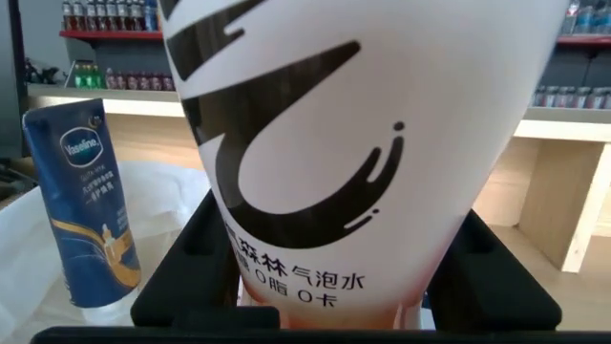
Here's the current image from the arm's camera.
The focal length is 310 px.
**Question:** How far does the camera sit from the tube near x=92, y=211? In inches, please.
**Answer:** 9.5

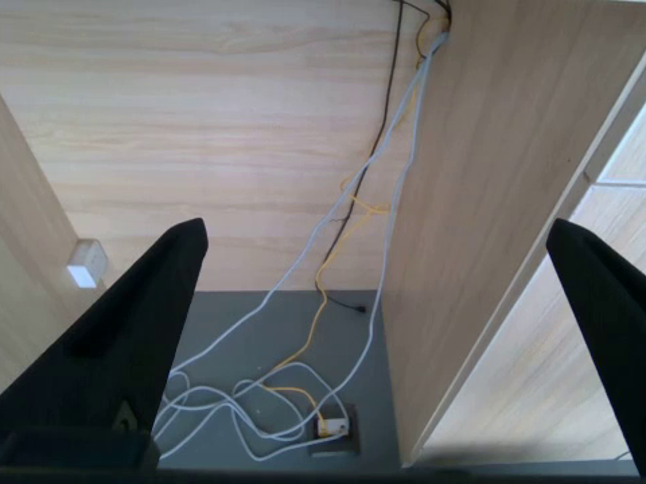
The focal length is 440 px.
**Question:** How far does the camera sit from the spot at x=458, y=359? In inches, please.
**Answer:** 23.9

